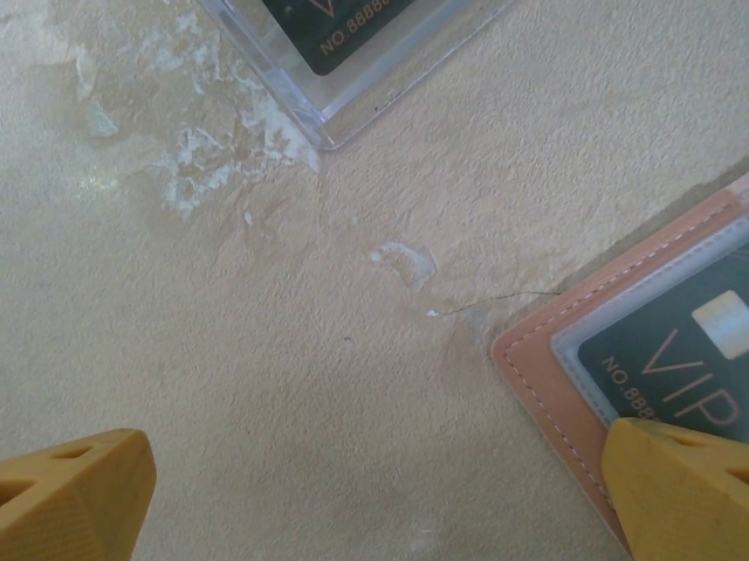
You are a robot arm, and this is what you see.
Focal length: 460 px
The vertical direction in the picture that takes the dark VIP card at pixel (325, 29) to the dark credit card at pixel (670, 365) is down.
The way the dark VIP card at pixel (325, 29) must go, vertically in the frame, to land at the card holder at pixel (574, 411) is down.
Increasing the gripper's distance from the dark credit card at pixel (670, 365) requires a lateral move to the left.
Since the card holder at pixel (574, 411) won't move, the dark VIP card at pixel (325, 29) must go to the right in the image to meet it.
